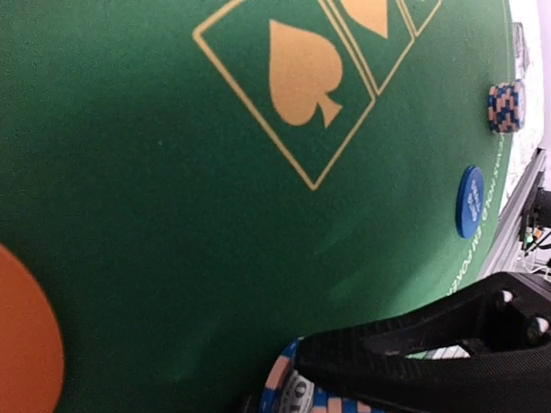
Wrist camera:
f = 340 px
Is the blue button disc at a distance of less than 10 centimeters from the tips of the gripper fingers? Answer: no
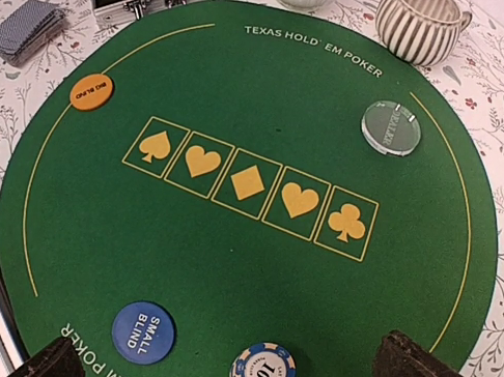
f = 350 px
Is the blue button disc at a distance of less than 30 centimeters from the tips of the gripper fingers? Answer: yes
